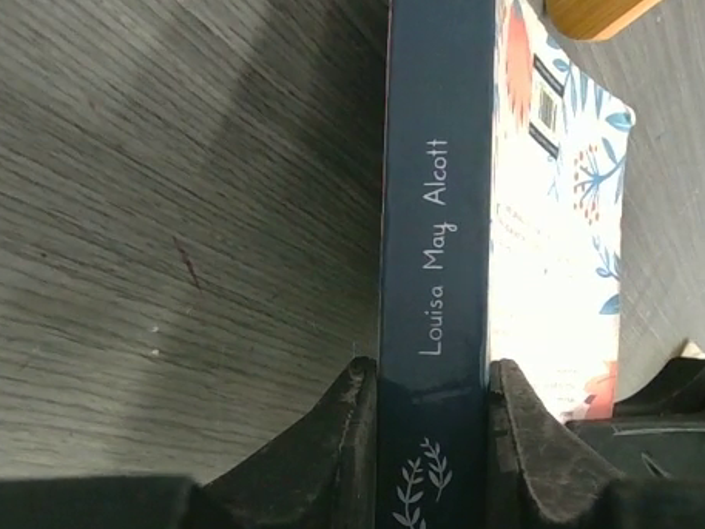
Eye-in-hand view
Taking 46 cm as the threshold, is point [287, 412] beyond it from the camera? nope
Taking 7 cm as the threshold, is point [400, 179] beyond it from the camera? yep
Taking 7 cm as the threshold, is point [147, 272] beyond it from the camera? yep
Taking 33 cm as the threshold, is point [79, 426] beyond it from the camera? nope
